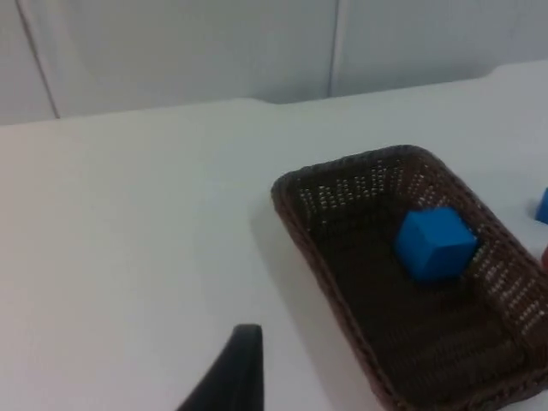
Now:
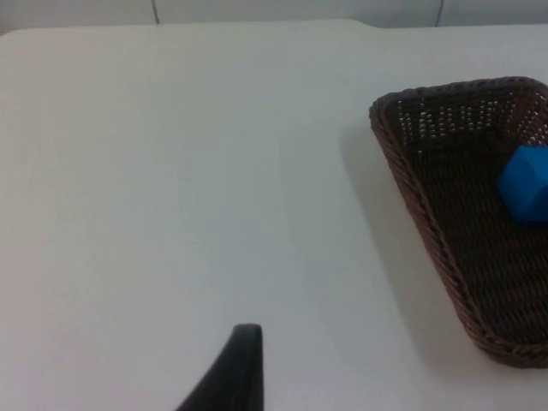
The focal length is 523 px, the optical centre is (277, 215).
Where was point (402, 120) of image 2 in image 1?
[303, 196]
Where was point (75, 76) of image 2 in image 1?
out of view
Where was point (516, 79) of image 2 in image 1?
[401, 147]
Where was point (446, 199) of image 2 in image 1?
[352, 266]
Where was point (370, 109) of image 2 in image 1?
[272, 190]
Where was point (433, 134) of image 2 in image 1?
[334, 204]
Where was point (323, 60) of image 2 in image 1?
[226, 140]
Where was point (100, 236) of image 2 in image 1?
[8, 352]
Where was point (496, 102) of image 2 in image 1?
[385, 169]
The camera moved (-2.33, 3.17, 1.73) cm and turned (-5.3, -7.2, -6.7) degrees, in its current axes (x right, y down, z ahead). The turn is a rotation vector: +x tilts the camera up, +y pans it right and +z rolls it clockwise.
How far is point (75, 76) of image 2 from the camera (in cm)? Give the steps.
Same point in image 1: out of view, so can't triangulate
Estimated depth: about 65.2 cm
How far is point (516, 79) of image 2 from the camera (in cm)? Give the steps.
Same point in image 1: (401, 147)
Lens distortion: small
Without the rotation = (401, 147) rotated by (5.3, 7.2, 6.7) degrees = (486, 113)
Disparity in y = 113 - 79 = 34 px
Pixels from centre = 113 - 215 = -102 px
Depth = (focal length * move down - pixels from centre * move ahead) / disparity = (523 * 3.17 - (-102) * 1.73) / 34 = (1657.91 - (-176.46)) / 34 = 1834.37 / 34 = 54.0 cm
